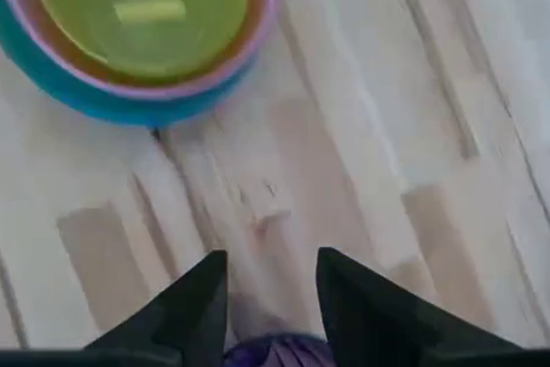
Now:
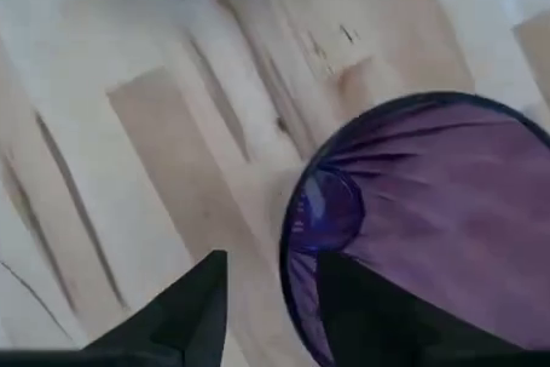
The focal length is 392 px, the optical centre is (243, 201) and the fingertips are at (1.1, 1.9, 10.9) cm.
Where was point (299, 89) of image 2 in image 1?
[225, 231]
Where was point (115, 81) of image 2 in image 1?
[65, 210]
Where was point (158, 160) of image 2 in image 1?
[95, 282]
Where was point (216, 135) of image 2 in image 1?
[149, 263]
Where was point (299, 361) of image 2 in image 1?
out of view
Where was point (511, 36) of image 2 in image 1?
[400, 203]
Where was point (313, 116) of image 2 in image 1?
[235, 256]
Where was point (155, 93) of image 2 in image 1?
[100, 225]
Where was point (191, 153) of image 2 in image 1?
[125, 277]
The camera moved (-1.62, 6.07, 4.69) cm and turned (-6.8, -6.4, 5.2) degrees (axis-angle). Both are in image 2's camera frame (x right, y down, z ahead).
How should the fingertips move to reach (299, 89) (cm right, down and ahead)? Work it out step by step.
Same point in image 1: (225, 231)
Lens distortion: small
Corrected for the turn = (225, 231) rotated by (6.8, 6.4, -5.2) degrees = (269, 184)
Shift in y = 184 - 89 = 95 px
Pixels from centre = 184 - 201 = -17 px
Depth = (focal length * move down - pixels from centre * move ahead) / shift = (392 * 6.07 - (-17) * 4.69) / 95 = (2379.44 - (-79.73)) / 95 = 2459.17 / 95 = 25.9 cm
Right of the camera = (x - centre x) * depth / focal length = (299 - 243) * 25.9 / 392 = 3.7 cm
Down from the camera = (y - centre y) * depth / focal length = (89 - 201) * 25.9 / 392 = -7.4 cm
Offset = (right, down, depth) - fingertips = (3.7, -7.4, 25.9) - (1.1, 1.9, 10.9) = (2.6, -9.3, 15.0) cm
Between the fingers? no
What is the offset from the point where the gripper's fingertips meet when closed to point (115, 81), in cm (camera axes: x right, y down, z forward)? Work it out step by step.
Same point in image 1: (65, 210)
Lens distortion: small
Corrected for the turn = (65, 210) rotated by (6.8, 6.4, -5.2) degrees = (115, 178)
Shift in y = 178 - 81 = 97 px
Pixels from centre = 178 - 201 = -23 px
Depth = (focal length * move down - pixels from centre * move ahead) / shift = (392 * 6.07 - (-23) * 4.69) / 97 = (2379.44 - (-107.87)) / 97 = 2487.31 / 97 = 25.6 cm
Right of the camera = (x - centre x) * depth / focal length = (115 - 243) * 25.6 / 392 = -8.4 cm
Down from the camera = (y - centre y) * depth / focal length = (81 - 201) * 25.6 / 392 = -7.8 cm
Offset = (right, down, depth) - fingertips = (-8.4, -7.8, 25.6) - (1.1, 1.9, 10.9) = (-9.5, -9.7, 14.7) cm
Between the fingers? no
